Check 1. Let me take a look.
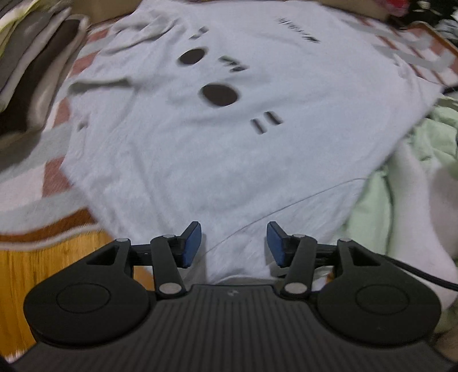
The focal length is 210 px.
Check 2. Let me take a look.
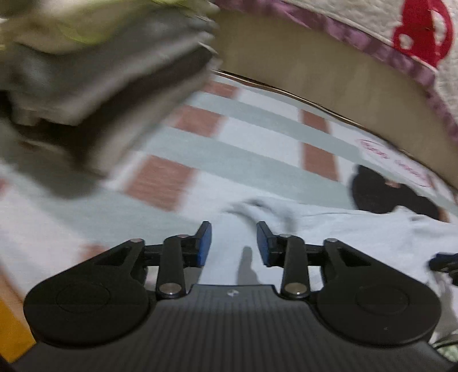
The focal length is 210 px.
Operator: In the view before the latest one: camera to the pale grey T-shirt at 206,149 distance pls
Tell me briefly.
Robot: Estimated at 0.233 m.
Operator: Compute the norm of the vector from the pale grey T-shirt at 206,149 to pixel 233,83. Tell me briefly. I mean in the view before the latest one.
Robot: roughly 0.116 m
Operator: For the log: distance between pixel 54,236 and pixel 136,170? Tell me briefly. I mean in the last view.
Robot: Approximately 0.132 m.
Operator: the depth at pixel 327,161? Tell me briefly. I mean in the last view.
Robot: Its depth is about 0.344 m.
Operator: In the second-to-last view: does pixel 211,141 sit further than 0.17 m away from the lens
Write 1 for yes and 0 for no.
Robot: 1
